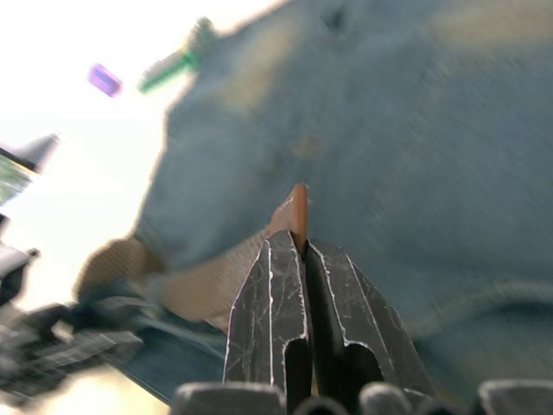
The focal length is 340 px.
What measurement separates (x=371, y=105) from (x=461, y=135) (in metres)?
0.072

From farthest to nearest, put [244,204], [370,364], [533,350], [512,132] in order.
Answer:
[244,204] → [512,132] → [533,350] → [370,364]

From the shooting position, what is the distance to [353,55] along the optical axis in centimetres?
28.7

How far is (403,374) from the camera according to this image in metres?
0.055

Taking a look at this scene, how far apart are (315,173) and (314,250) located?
7.04 inches

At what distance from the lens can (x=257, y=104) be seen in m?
0.350

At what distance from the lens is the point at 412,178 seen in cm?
21.2

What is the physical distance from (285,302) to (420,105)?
0.704ft

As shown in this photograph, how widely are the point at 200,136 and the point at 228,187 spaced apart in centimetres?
11.1

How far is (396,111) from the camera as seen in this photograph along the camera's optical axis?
0.241 metres

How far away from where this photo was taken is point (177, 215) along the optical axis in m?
0.337

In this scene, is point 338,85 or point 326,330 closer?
point 326,330

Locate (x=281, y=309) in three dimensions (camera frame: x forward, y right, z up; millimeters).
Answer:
(63, 1, -18)

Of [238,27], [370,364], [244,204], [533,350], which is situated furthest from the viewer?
[238,27]

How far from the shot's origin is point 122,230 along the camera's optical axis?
0.396m

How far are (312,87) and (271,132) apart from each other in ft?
0.175

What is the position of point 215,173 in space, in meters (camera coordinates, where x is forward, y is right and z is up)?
(0.336, -0.061, 0.036)

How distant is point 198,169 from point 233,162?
53 mm

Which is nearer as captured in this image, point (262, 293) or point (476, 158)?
point (262, 293)

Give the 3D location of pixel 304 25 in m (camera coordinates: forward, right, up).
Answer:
(0.360, 0.029, 0.197)

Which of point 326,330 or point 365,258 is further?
point 365,258

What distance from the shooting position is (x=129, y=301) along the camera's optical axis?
268mm

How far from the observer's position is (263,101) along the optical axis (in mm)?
343
